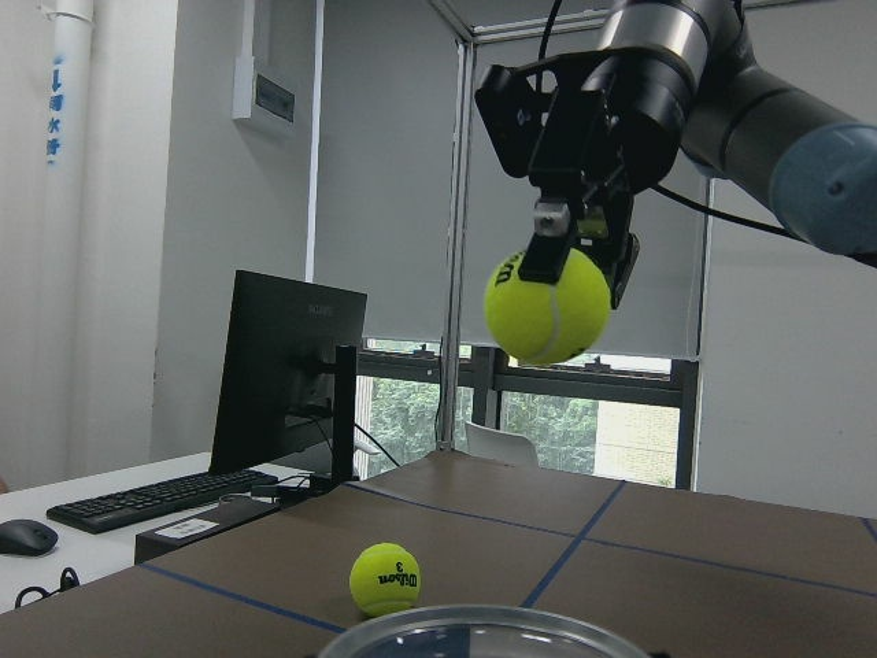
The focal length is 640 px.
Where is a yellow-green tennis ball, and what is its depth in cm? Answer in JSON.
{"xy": [543, 322], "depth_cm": 32.8}
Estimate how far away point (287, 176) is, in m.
2.759
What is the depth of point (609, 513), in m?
1.008
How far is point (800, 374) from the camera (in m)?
2.142
